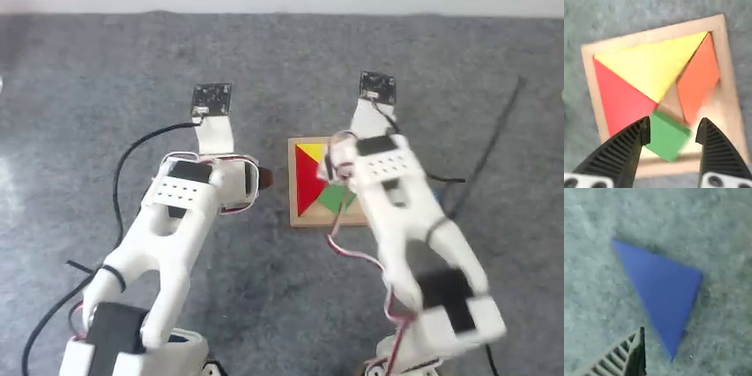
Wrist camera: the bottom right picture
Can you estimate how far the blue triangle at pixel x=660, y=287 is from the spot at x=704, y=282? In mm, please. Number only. 26
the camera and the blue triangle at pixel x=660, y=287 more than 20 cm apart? No.
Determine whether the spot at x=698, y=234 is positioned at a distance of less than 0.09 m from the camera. No.
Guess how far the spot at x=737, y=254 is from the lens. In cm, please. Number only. 16.5
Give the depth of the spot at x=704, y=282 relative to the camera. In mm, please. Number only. 163
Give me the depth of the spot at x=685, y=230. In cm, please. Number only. 16.3
